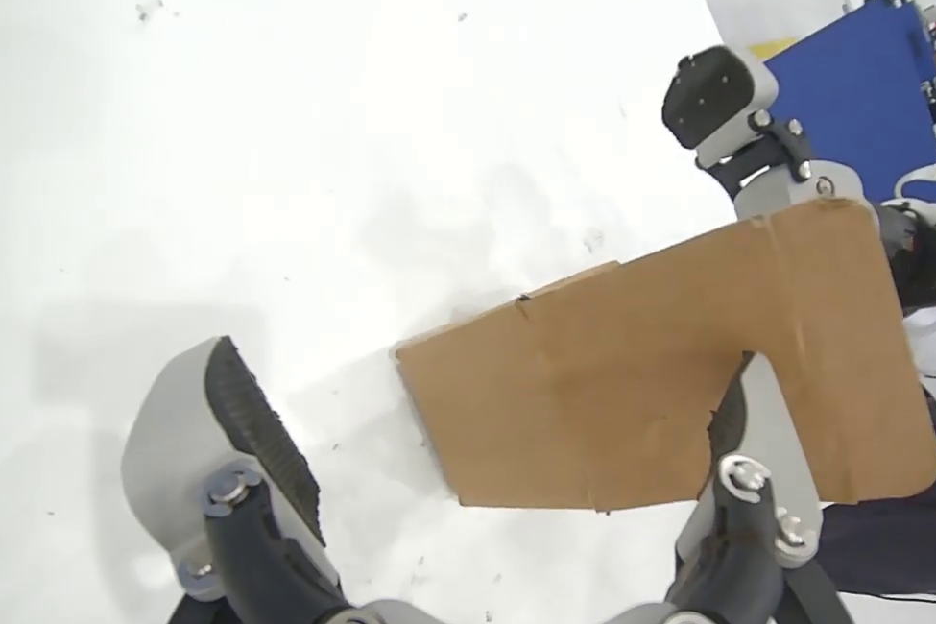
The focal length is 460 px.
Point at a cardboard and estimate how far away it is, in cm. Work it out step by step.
Pixel: (579, 395)
Edges: (444, 470), (904, 335)
Size in pixels = √((904 − 444)² + (470 − 335)²) = 479 px
Physical size ≈ 18.0 cm
Depth = focal length × physical size ÷ size in pixels = 460 × 18.0 ÷ 479 = 17.3 cm
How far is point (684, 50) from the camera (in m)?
0.486
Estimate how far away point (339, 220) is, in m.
0.213
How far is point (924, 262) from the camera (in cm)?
22.4
